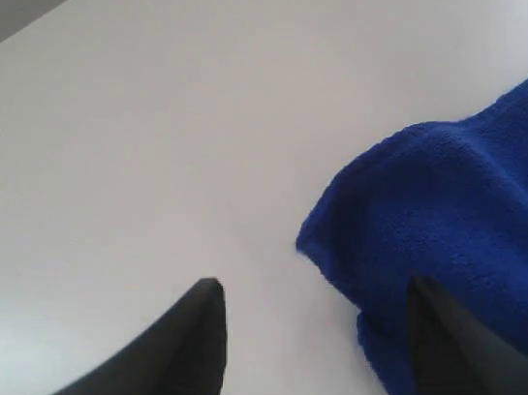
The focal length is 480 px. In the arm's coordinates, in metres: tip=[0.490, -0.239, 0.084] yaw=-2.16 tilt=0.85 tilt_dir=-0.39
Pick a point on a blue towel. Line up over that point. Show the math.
Blue towel: at (496, 203)
Spot straight below the gripper: (354, 352)
Gap right in the picture ≈ 0.060 m
Gap up in the picture ≈ 0.053 m
Picture right, in the arm's axes = (cos(yaw), sin(yaw)) = (cos(-2.16), sin(-2.16)) = (-0.556, -0.831)
Picture up, in the arm's axes = (-sin(yaw), cos(yaw)) = (0.831, -0.556)
Move = gap right × picture right + gap up × picture up = 0.060 × (-0.556, -0.831) + 0.053 × (0.831, -0.556) = (0.011, -0.079) m
Goal = tip + move = (0.490, -0.239) + (0.011, -0.079) = (0.501, -0.318) m
Length of the move = √(0.011² + (-0.079)²) = 0.080 m
Lined up before the move (within 0.02 m)? 0.080 ≥ 0.02, so no
